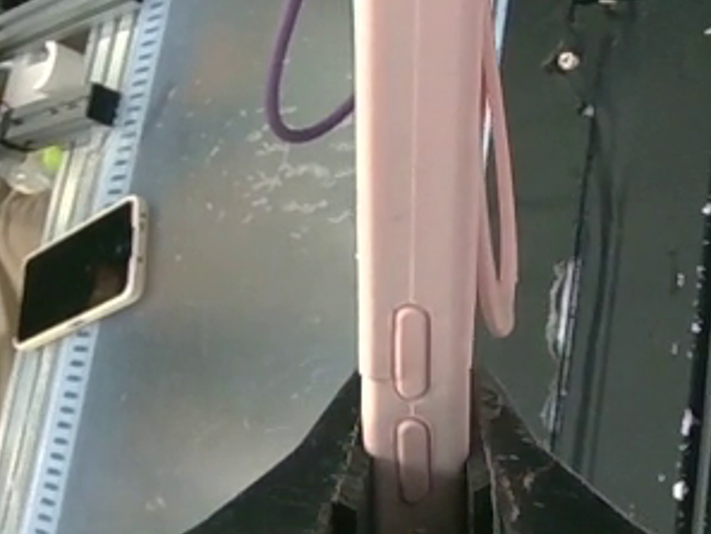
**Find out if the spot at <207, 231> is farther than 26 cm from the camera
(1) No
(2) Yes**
2

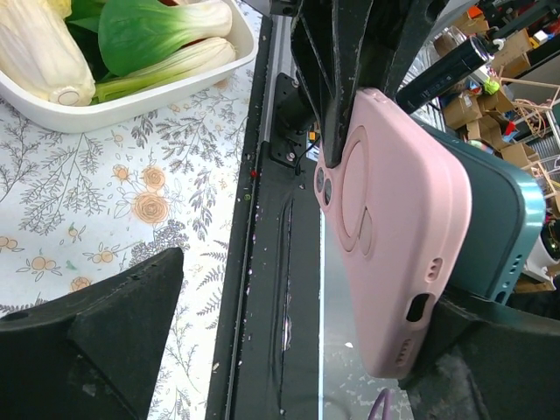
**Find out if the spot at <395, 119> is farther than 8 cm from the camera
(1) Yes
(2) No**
1

